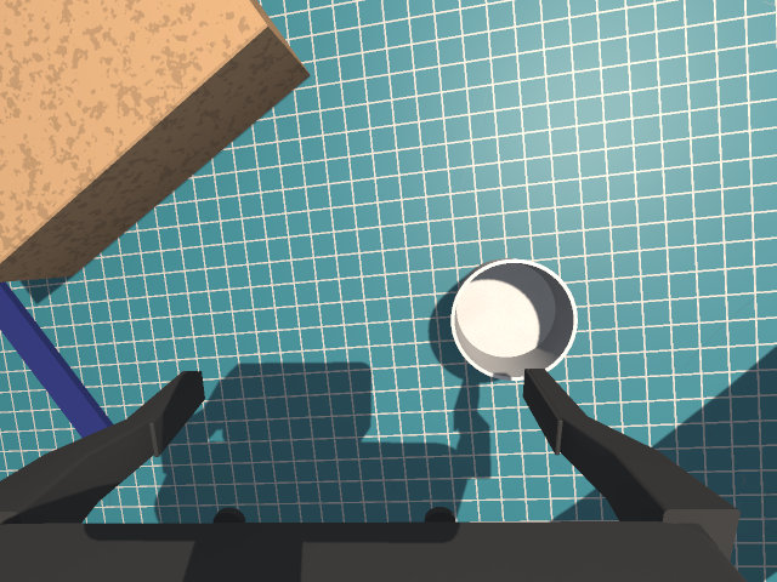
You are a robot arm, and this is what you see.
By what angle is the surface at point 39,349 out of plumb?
About 88°.

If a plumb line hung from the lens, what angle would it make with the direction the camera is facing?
About 10°.

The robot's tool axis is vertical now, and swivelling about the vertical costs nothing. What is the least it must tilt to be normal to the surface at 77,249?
About 90°.

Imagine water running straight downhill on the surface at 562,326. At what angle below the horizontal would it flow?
About 89°.

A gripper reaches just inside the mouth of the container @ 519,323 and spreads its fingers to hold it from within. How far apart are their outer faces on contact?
About 1.6 inches.

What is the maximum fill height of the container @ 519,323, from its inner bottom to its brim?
About 1.1 inches.

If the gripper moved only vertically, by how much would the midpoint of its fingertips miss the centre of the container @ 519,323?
About 2.0 inches.

